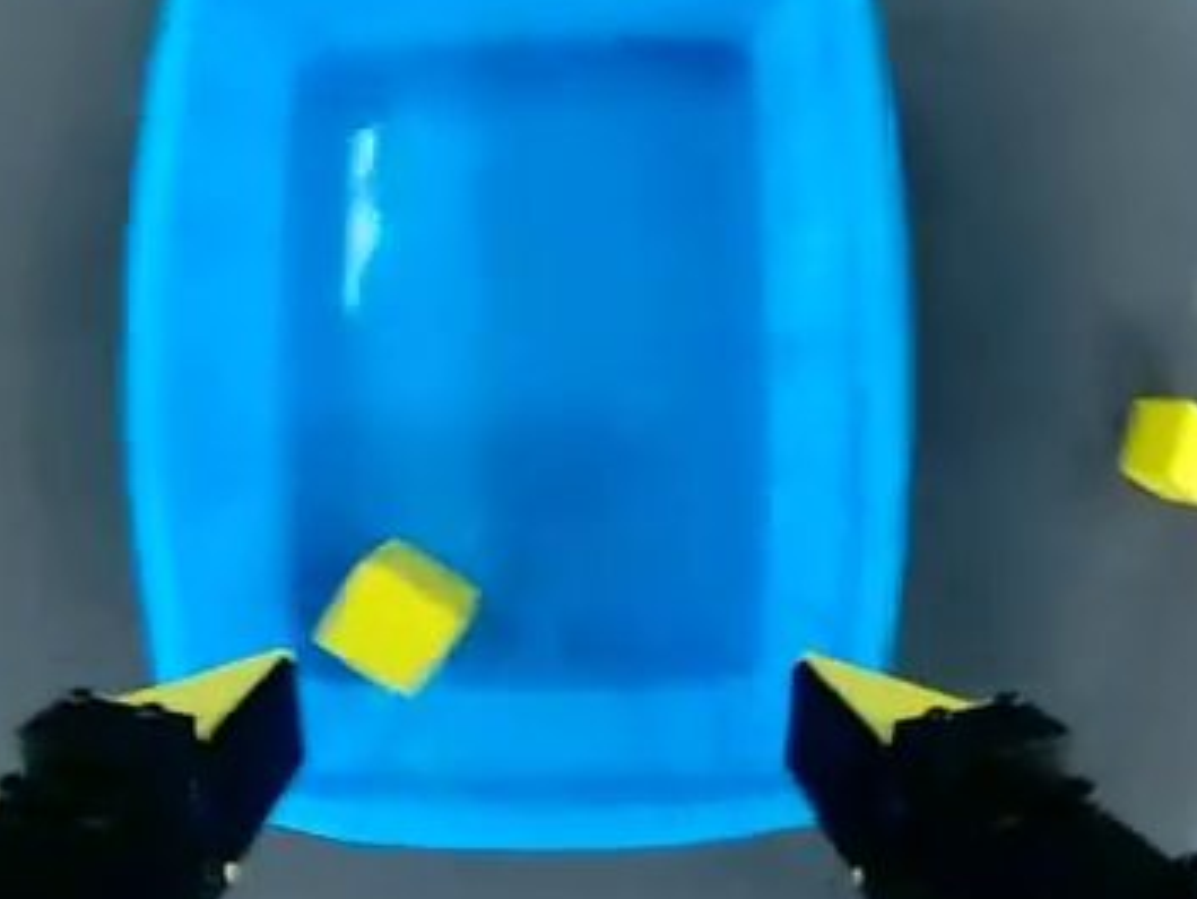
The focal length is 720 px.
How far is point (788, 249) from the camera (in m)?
0.184
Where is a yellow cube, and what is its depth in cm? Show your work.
Position in the image: (398, 615)
Edge pixels: (344, 580), (449, 650)
Size in the image = √((449 − 344)² + (650 − 580)²) = 126 px
Actual size ≈ 3.0 cm
Distance = focal length × actual size / size in the image = 720 × 3.0 / 126 = 17.1 cm
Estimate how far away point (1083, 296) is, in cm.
20.5
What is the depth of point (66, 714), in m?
0.071
